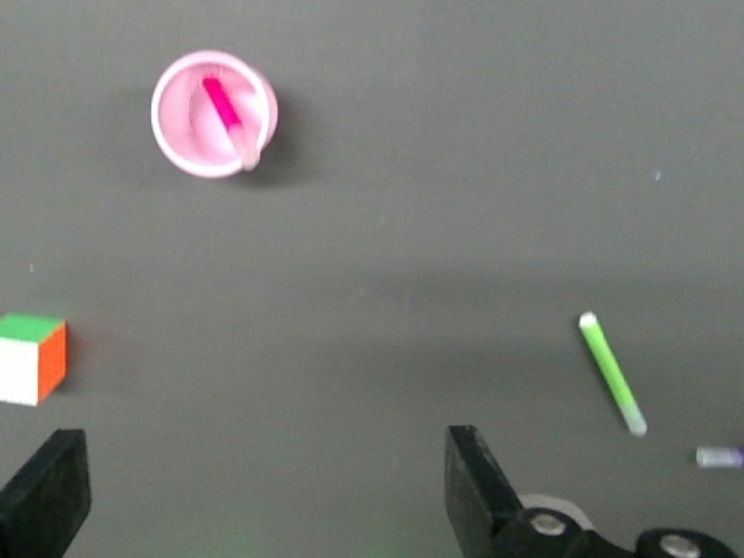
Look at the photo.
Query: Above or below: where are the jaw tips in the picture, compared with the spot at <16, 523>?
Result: Above.
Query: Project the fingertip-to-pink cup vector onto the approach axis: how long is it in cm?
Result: ~37.7 centimeters.
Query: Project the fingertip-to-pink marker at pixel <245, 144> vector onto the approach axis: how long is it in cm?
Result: ~32.3 centimeters.
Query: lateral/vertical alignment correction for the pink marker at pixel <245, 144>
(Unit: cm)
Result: 3.9 centimeters to the left, 10.7 centimeters up.
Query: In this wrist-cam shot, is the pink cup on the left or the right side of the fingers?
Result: Left.
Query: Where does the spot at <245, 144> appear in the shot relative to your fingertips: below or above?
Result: Above.
